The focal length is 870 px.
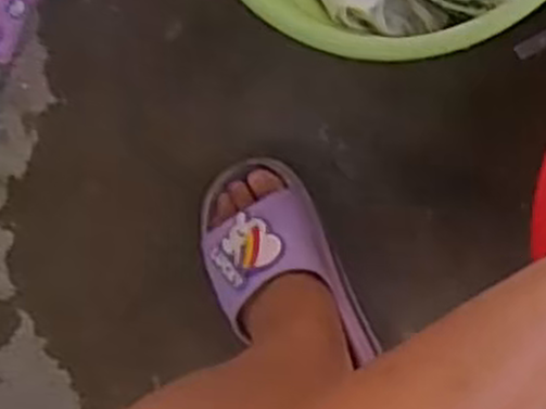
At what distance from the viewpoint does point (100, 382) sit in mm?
844

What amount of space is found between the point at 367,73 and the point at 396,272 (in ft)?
0.56

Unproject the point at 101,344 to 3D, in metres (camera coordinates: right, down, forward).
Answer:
(-0.144, 0.127, 0.855)

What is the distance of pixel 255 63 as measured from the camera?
32.27 inches

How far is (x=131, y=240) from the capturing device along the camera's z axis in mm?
865

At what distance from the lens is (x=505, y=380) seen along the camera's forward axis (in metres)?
0.31

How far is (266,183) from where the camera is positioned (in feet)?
2.52

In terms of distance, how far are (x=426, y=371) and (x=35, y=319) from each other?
628 mm

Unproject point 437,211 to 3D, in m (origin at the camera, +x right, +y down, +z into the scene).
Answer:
(0.137, 0.005, 0.717)

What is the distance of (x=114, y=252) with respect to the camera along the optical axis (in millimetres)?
868

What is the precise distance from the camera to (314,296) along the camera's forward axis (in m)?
0.71

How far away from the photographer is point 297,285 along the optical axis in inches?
27.98

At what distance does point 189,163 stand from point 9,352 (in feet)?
0.76

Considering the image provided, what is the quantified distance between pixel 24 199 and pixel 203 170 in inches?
6.46

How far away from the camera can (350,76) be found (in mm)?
751

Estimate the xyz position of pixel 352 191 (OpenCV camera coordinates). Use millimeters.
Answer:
(72, -11, 777)
